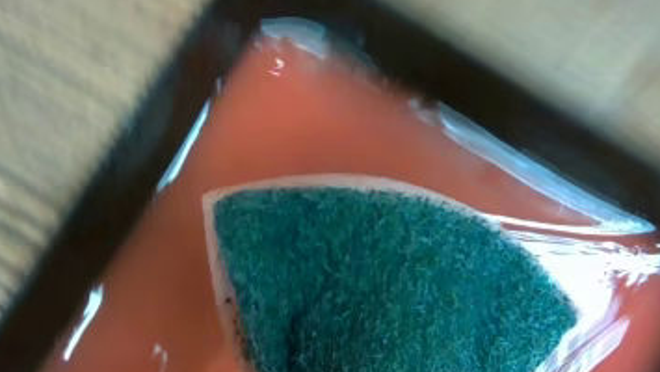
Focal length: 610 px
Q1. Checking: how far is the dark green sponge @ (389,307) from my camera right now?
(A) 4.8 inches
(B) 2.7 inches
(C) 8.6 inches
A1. (B) 2.7 inches

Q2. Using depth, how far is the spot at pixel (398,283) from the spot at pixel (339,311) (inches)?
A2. 0.3 inches

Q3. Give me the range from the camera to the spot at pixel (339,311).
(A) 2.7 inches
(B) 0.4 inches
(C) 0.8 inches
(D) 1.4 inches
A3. (A) 2.7 inches

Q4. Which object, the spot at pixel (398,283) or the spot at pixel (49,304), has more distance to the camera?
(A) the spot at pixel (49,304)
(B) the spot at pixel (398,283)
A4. (A) the spot at pixel (49,304)

